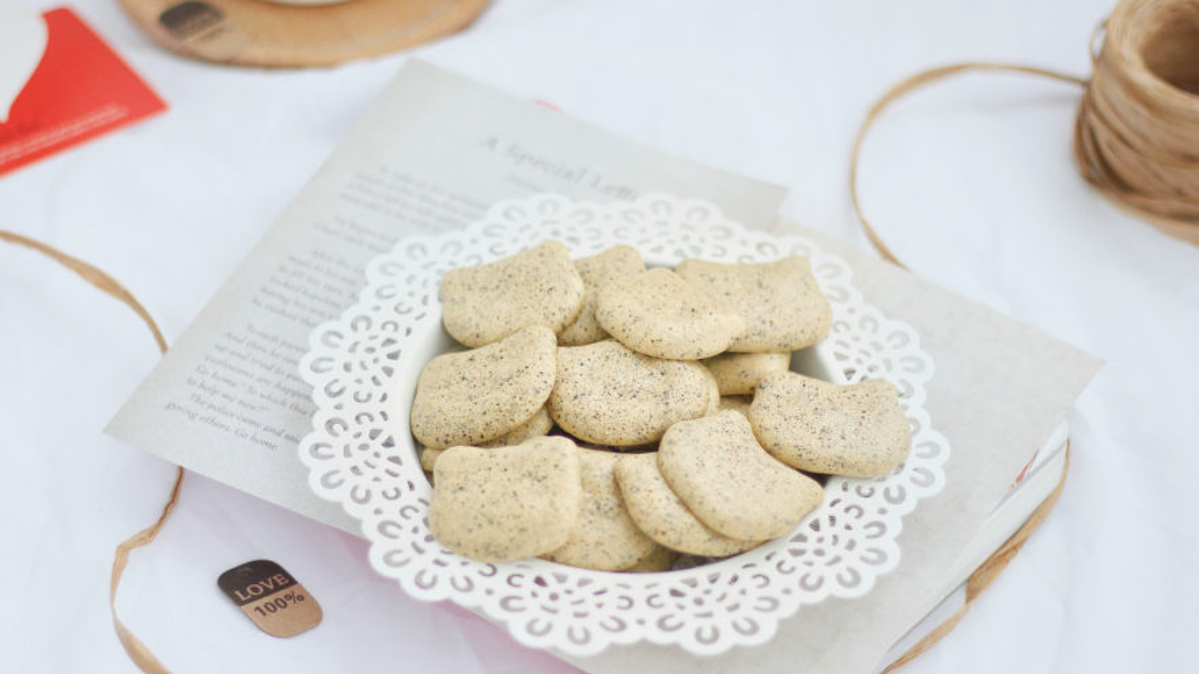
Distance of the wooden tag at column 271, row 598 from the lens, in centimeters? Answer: about 47.8cm
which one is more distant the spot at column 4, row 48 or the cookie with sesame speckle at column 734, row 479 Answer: the spot at column 4, row 48
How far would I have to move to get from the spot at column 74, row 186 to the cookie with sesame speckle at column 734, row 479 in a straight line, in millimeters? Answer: about 308mm
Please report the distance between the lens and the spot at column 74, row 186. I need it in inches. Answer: about 23.0in
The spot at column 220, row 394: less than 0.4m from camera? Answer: nope
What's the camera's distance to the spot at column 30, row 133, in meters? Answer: about 0.596m
